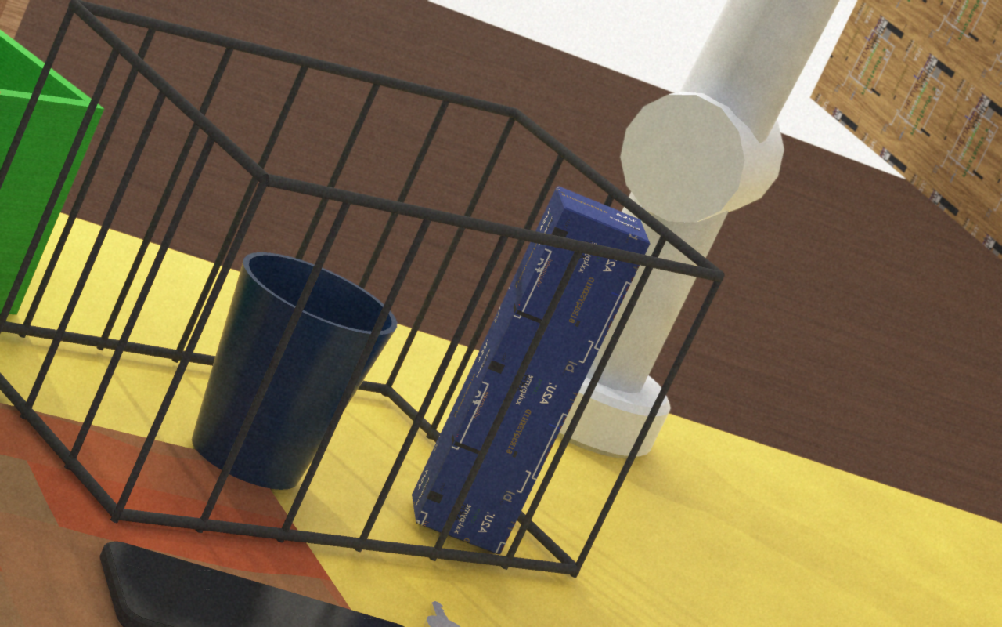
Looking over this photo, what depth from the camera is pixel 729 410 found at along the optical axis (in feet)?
15.33

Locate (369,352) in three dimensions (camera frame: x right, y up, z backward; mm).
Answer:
(-62, -18, -1520)

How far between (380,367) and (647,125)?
0.674ft

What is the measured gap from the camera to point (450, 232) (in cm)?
489.5

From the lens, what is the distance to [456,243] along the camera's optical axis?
1.78 metres

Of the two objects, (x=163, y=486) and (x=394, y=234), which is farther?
(x=394, y=234)

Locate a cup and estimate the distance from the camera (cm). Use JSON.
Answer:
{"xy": [297, 375], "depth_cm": 157.5}

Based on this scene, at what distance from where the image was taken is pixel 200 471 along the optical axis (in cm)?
158.7

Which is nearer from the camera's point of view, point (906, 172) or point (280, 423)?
point (280, 423)

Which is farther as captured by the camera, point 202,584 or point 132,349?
point 132,349

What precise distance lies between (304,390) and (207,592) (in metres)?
0.17

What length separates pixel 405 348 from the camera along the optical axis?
70.91 inches

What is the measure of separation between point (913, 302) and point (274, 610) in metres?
4.42

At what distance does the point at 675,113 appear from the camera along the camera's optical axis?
6.029 ft

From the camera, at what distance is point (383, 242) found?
5.751 feet

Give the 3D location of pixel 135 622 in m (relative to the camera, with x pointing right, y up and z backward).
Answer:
(-0.156, -0.131, -1.381)

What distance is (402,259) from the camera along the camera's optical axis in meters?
4.65

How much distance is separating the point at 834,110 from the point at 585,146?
1.40 m
